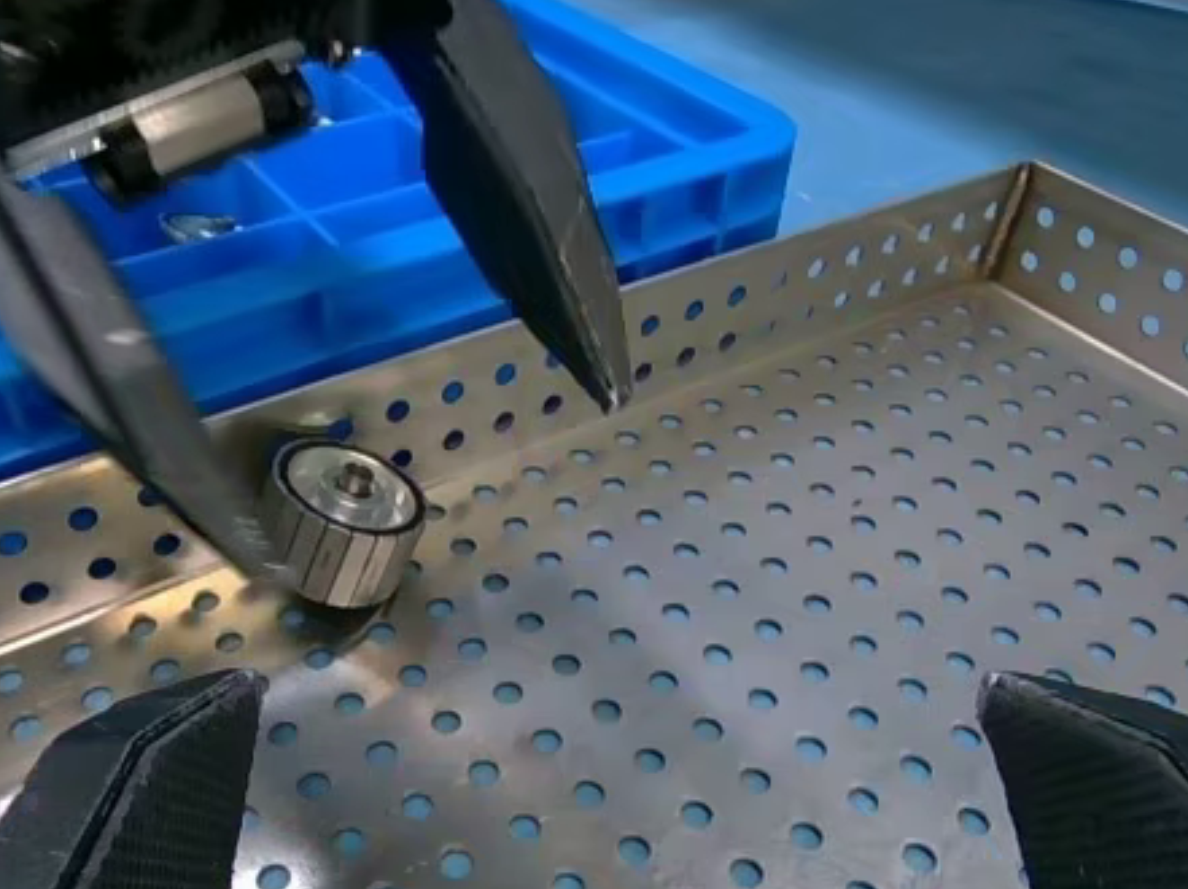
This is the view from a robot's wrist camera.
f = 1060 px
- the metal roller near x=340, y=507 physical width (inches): 1.3
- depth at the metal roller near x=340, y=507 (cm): 22.5
